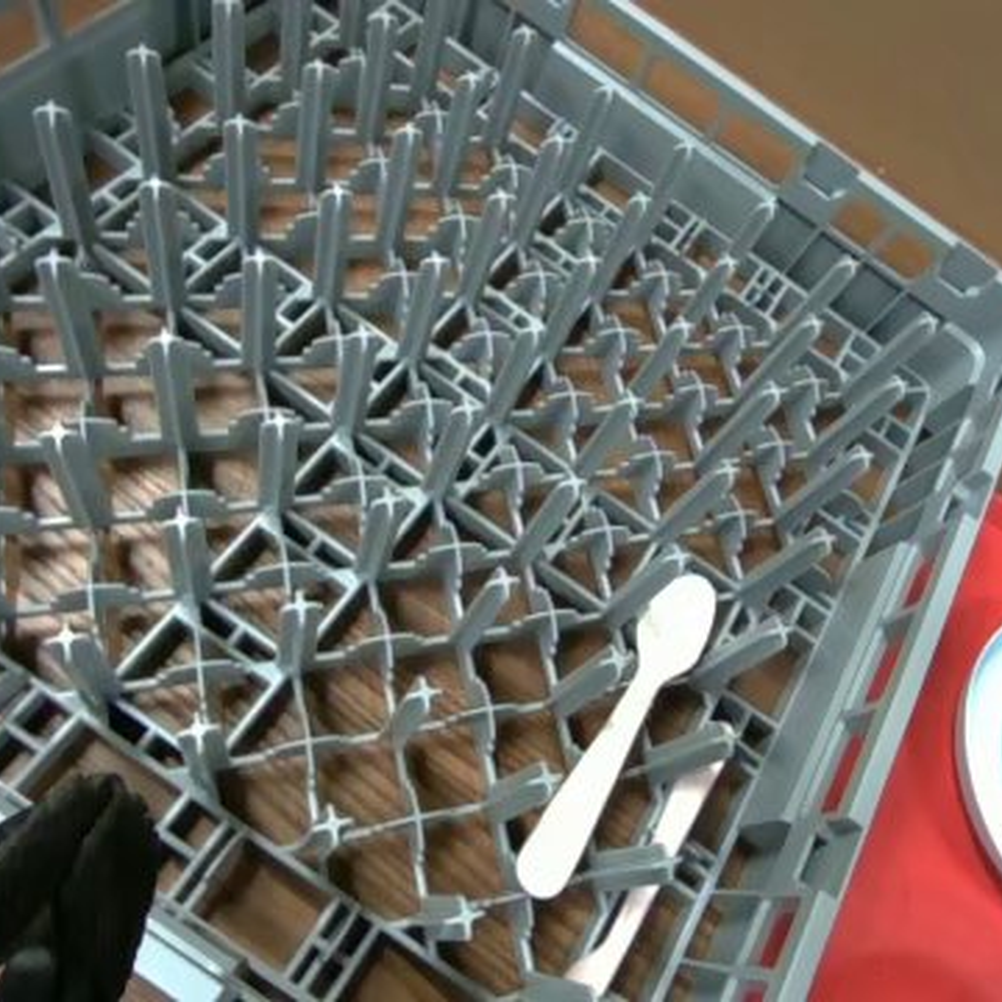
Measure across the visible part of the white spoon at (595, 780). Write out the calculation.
Actual size ≈ 15.5 cm
Endpoints: (536, 897), (699, 578)
Size in pixels = √((699 − 536)² + (897 − 578)²) = 358 px
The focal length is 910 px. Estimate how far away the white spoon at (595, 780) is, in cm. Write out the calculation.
Depth = focal length × actual size ÷ size in pixels = 910 × 15.5 ÷ 358 = 39.4 cm
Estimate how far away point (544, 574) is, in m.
0.429
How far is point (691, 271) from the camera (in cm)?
54.3
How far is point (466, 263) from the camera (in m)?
0.463
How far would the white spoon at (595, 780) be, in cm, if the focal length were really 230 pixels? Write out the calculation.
Depth = focal length × actual size ÷ size in pixels = 230 × 15.5 ÷ 358 = 10.0 cm
